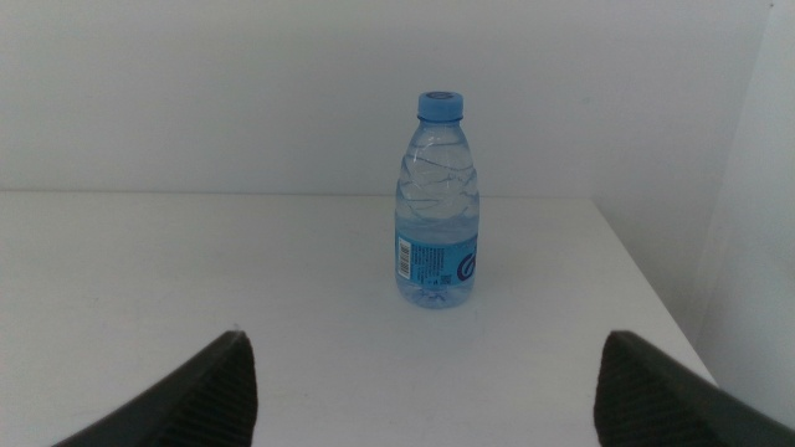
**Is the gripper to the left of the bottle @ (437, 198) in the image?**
Yes

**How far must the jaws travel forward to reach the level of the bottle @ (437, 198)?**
29 cm

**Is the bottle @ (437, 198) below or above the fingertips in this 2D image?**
Above

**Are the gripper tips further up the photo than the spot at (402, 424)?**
Yes

